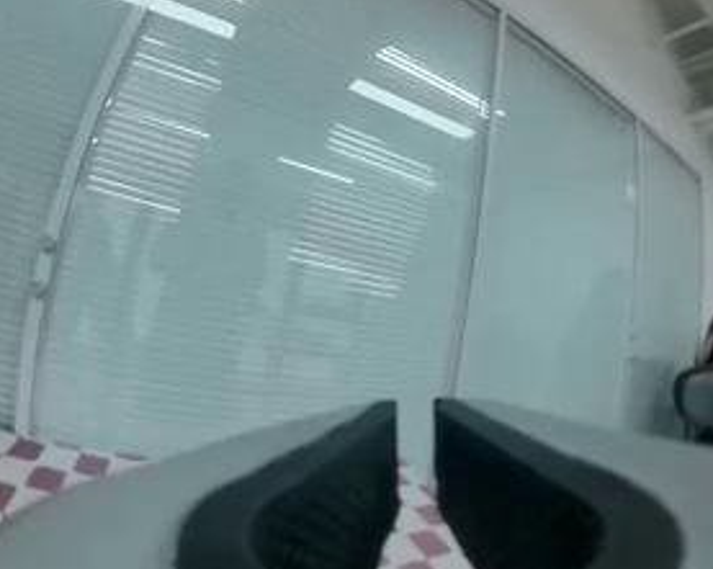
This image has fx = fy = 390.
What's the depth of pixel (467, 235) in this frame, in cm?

127.4 centimetres.

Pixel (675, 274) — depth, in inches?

80.9 inches.

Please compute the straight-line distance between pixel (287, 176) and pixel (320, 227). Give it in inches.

6.5 inches.

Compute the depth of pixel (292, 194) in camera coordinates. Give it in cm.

100.3 centimetres.

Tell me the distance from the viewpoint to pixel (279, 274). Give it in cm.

100.3 centimetres.

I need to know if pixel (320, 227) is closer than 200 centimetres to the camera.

Yes.

